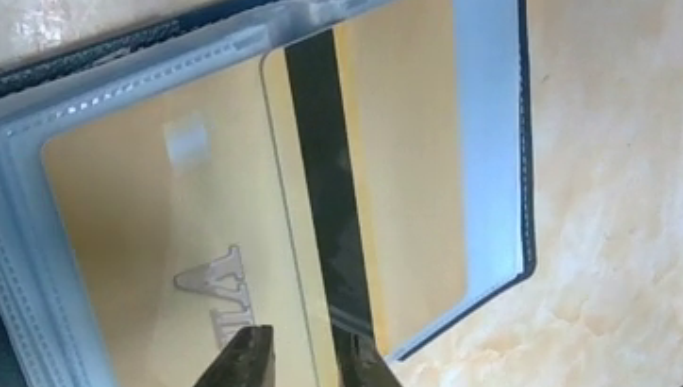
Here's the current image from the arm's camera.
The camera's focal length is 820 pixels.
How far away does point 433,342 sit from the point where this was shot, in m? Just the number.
0.240

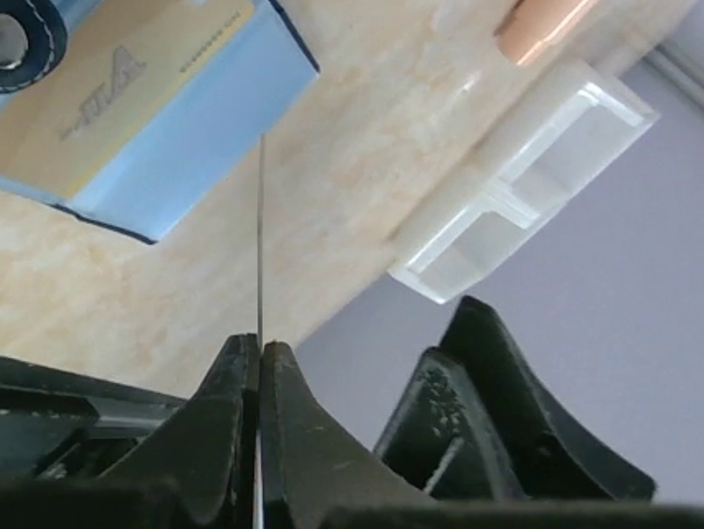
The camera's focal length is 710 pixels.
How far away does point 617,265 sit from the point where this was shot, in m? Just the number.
0.891

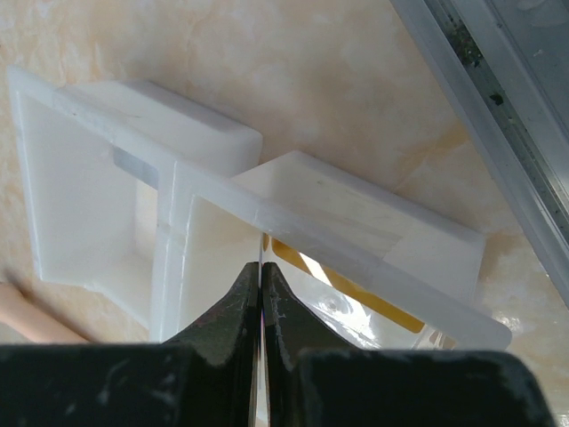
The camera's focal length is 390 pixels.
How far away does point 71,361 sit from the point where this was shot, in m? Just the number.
0.032

